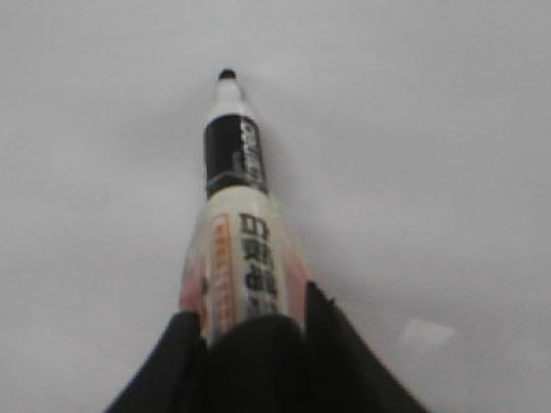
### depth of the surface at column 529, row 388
around 213 millimeters

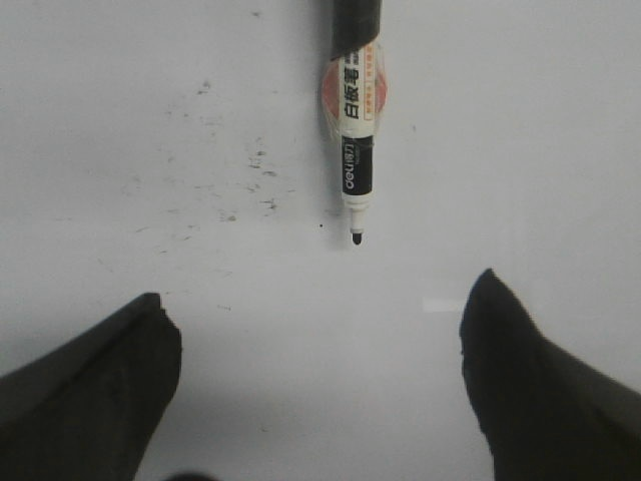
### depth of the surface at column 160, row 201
around 254 millimeters

